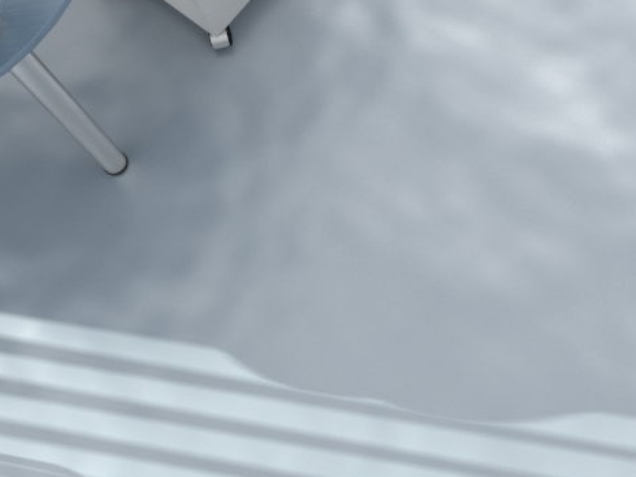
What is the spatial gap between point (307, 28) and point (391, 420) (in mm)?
967

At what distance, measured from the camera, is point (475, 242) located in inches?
108

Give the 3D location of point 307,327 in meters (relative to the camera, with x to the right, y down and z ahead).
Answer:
(-0.02, 0.20, 2.74)

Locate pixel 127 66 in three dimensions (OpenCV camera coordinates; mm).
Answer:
(-459, -419, 2971)

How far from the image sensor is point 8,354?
282cm

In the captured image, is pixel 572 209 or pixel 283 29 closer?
pixel 572 209

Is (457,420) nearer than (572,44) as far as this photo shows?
Yes

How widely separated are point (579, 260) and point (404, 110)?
0.54 metres

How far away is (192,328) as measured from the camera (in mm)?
2775

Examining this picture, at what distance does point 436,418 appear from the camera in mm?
2644

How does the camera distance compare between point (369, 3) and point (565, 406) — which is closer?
point (565, 406)

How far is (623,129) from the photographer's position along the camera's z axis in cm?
276

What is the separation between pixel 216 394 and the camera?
8.95 feet

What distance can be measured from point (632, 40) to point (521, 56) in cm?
26

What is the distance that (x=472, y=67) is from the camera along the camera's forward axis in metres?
2.85

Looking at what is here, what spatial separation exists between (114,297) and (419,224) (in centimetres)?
72

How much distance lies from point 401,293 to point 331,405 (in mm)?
292

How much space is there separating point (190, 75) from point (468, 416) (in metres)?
1.05

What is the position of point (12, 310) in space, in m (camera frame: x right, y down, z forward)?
(-0.69, 0.16, 2.85)

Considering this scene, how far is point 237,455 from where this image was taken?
8.81 feet

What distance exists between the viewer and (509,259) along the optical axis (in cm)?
271
